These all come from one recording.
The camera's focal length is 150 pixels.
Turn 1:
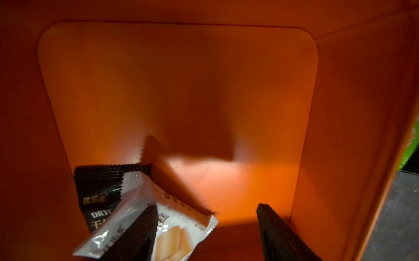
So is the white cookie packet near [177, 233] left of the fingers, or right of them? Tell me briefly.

Left!

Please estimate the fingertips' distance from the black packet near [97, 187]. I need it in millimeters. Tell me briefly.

The fingertips are 80 mm from the black packet near [97, 187].

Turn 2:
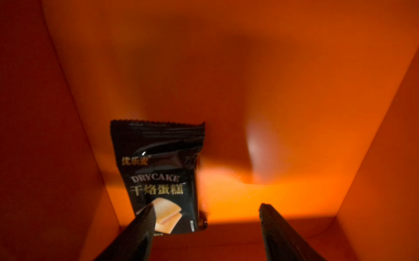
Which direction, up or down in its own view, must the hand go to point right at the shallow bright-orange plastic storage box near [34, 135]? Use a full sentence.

It has to go up to point at the shallow bright-orange plastic storage box near [34, 135].

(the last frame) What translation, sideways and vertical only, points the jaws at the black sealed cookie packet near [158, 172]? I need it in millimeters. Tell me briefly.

Approximately 28 mm left and 30 mm up.

